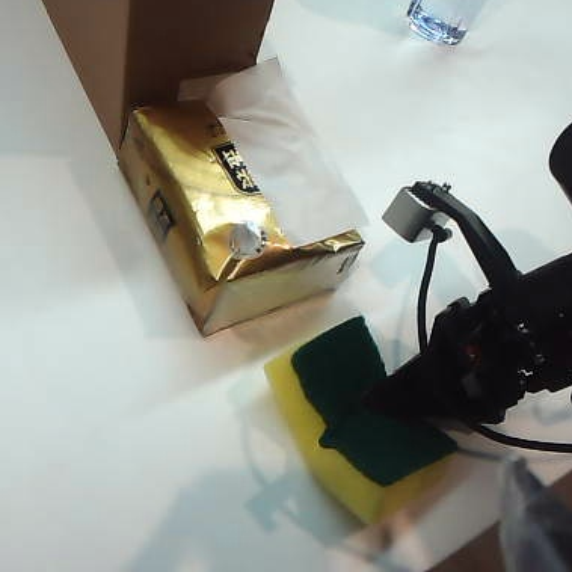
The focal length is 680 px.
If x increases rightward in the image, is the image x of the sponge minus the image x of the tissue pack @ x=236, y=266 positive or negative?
positive
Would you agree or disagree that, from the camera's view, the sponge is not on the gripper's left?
agree
